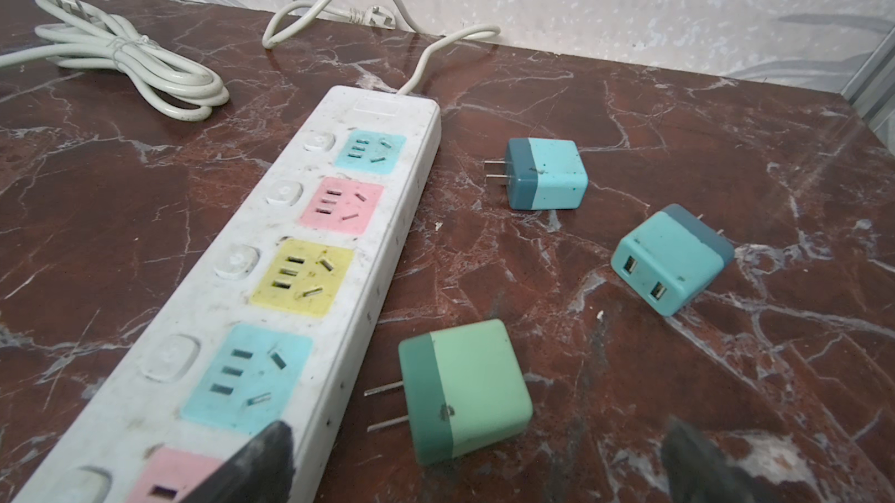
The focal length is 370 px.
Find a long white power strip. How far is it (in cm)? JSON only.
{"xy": [250, 351], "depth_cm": 14.2}
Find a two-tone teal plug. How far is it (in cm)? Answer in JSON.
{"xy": [544, 178], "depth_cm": 22.0}
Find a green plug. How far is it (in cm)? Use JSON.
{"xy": [463, 381], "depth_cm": 14.3}
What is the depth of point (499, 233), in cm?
22.6
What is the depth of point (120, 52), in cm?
28.0
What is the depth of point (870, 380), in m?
0.182
